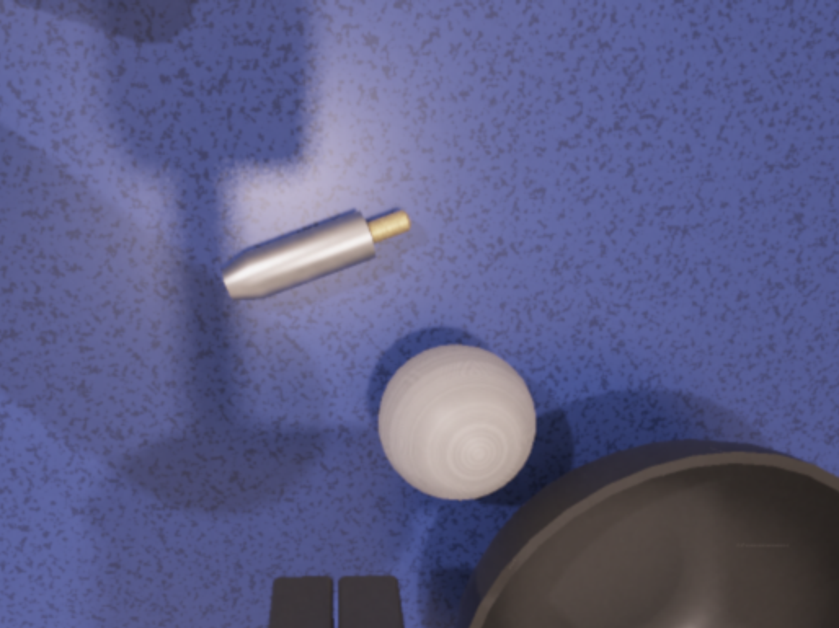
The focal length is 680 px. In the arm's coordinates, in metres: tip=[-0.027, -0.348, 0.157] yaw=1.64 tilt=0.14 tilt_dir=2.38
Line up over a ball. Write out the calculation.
Ball: at (457, 421)
Going straight down, the gripper lands at: (313, 484)
Gap right in the picture ≈ 0.031 m
Gap up in the picture ≈ 0.034 m
Picture right, in the arm's axes = (cos(yaw), sin(yaw)) = (cos(1.64), sin(1.64)) = (-0.069, 0.998)
Picture up, in the arm's axes = (-sin(yaw), cos(yaw)) = (-0.998, -0.069)
Move = gap right × picture right + gap up × picture up = 0.031 × (-0.069, 0.998) + 0.034 × (-0.998, -0.069) = (-0.036, 0.029) m
Goal = tip + move = (-0.027, -0.348) + (-0.036, 0.029) = (-0.063, -0.319) m
Length of the move = √((-0.036)² + 0.029²) = 0.046 m
Lined up to begin with (within 0.02 m)? 0.046 ≥ 0.02, so no
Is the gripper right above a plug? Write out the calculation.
Plug: at (310, 255)
Going straight down, the gripper lands at: (313, 484)
Gap right in the picture ≈ 0.000 m
Gap up in the picture ≈ 0.068 m
Picture right, in the arm's axes = (cos(yaw), sin(yaw)) = (cos(1.64), sin(1.64)) = (-0.069, 0.998)
Picture up, in the arm's axes = (-sin(yaw), cos(yaw)) = (-0.998, -0.069)
Move = gap right × picture right + gap up × picture up = 0.000 × (-0.069, 0.998) + 0.068 × (-0.998, -0.069) = (-0.068, -0.005) m
Goal = tip + move = (-0.027, -0.348) + (-0.068, -0.005) = (-0.095, -0.353) m
Length of the move = √((-0.068)² + (-0.005)²) = 0.068 m
Lined up (within 0.02 m)? 0.068 ≥ 0.02, so no
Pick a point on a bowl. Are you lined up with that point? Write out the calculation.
Bowl: at (668, 619)
Going straight down, the gripper lands at: (313, 484)
Gap right in the picture ≈ 0.117 m
Gap up in the picture ≈ -0.056 m
Picture right, in the arm's axes = (cos(yaw), sin(yaw)) = (cos(1.64), sin(1.64)) = (-0.069, 0.998)
Picture up, in the arm's axes = (-sin(yaw), cos(yaw)) = (-0.998, -0.069)
Move = gap right × picture right + gap up × picture up = 0.117 × (-0.069, 0.998) + (-0.056) × (-0.998, -0.069) = (0.048, 0.121) m
Goal = tip + move = (-0.027, -0.348) + (0.048, 0.121) = (0.021, -0.227) m
Length of the move = √(0.048² + 0.121²) = 0.130 m
Lined up (within 0.02 m)? 0.130 ≥ 0.02, so no
